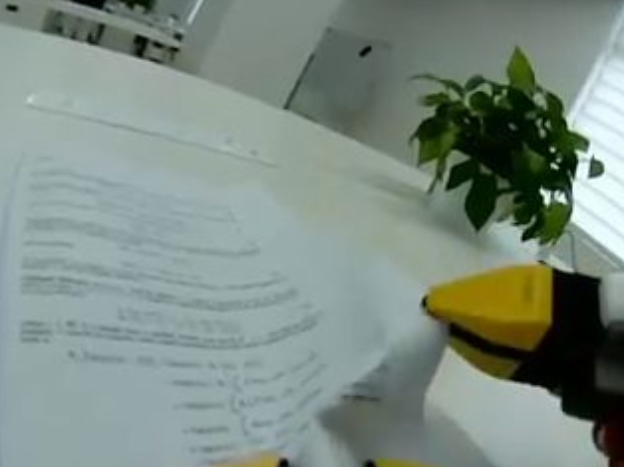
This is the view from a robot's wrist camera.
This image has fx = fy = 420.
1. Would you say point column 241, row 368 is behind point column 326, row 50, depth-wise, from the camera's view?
nope
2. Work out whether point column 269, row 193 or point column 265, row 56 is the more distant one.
point column 265, row 56
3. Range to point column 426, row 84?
around 285.5 cm
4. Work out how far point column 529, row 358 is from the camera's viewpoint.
around 13.2 cm
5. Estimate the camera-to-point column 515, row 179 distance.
around 62.9 cm
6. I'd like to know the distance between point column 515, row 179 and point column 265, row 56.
around 242.1 cm
